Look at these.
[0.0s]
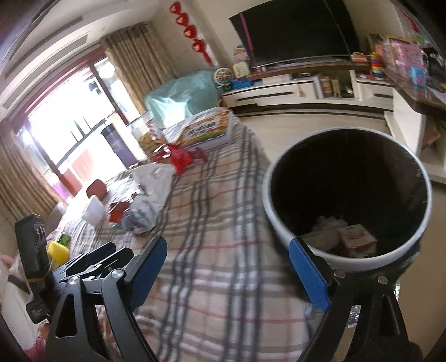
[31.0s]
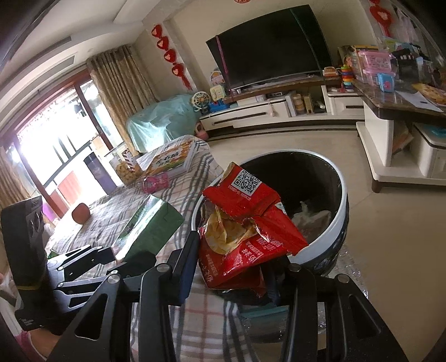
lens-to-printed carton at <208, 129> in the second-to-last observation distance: 42.1 cm
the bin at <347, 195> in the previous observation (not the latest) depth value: 24.1 cm
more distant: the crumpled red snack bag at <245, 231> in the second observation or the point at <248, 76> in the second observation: the point at <248, 76> in the second observation
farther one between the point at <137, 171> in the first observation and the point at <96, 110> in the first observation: the point at <96, 110> in the first observation
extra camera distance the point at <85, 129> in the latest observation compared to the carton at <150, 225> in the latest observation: 246.2 cm
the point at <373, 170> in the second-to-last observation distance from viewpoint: 19.2 cm
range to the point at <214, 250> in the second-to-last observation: 18.8 cm
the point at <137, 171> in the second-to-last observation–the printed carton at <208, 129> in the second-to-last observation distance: 21.9 cm
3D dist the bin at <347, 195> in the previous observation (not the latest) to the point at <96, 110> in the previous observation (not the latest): 419.1 cm
